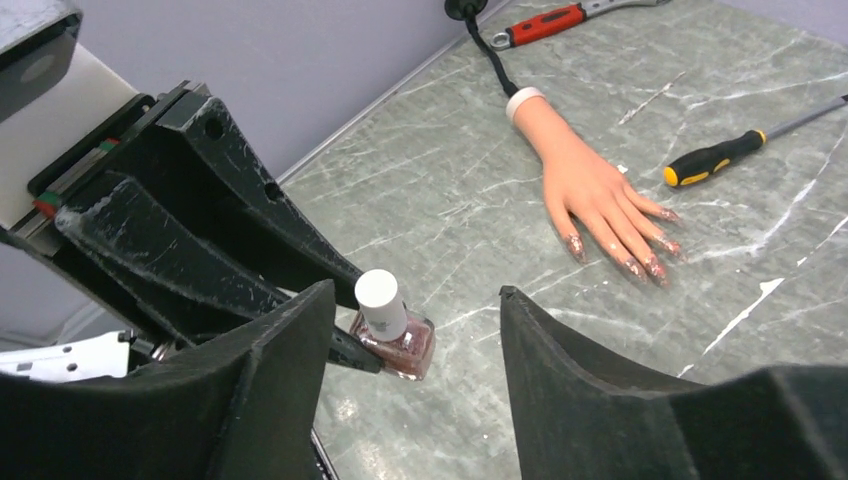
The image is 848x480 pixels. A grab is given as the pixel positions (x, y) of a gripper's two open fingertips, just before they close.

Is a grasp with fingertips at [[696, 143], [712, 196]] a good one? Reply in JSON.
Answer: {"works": true}

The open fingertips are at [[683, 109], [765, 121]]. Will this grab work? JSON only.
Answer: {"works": false, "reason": "misses"}

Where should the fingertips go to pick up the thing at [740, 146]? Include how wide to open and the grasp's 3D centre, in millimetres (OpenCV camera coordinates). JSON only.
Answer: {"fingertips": [[702, 143], [734, 182]], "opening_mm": 57, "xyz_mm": [296, -78, 444]}

